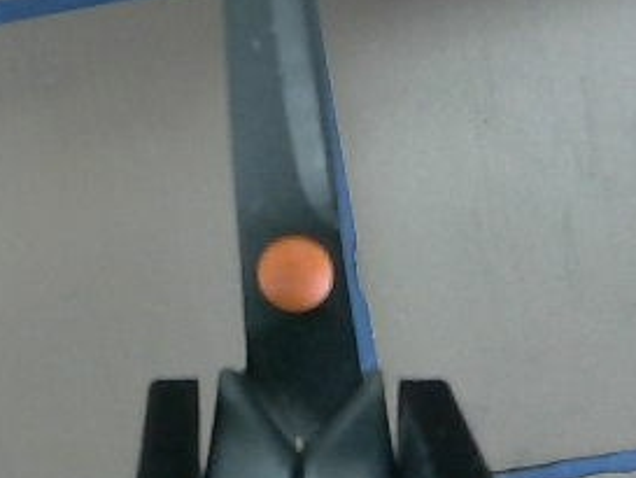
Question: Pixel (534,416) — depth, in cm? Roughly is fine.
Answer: 48 cm

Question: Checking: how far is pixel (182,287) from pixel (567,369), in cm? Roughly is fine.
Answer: 16 cm

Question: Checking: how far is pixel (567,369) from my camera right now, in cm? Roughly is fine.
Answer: 47 cm

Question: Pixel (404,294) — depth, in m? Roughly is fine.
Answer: 0.46 m

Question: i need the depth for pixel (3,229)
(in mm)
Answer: 436 mm

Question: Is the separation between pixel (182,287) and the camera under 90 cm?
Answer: yes

